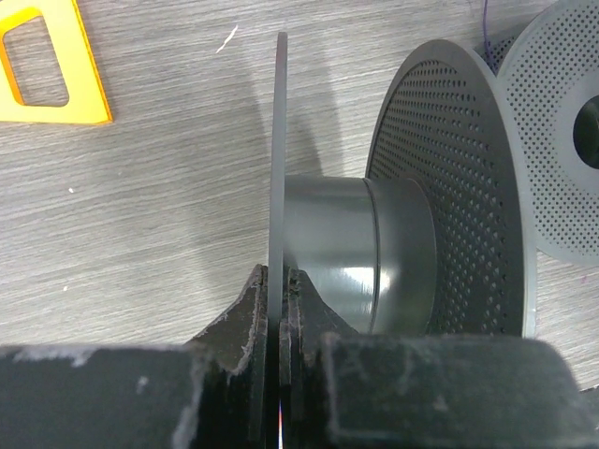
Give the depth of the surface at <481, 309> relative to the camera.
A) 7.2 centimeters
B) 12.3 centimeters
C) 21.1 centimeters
B) 12.3 centimeters
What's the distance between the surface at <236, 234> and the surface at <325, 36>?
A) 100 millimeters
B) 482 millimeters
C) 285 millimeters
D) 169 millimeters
D) 169 millimeters
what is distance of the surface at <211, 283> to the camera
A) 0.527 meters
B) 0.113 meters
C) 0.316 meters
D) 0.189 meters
C) 0.316 meters
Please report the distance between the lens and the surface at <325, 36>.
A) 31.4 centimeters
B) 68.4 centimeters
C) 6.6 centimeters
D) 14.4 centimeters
A) 31.4 centimeters
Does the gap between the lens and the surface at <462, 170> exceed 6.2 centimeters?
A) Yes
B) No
A) Yes
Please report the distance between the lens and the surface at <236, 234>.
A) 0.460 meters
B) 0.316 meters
B) 0.316 meters
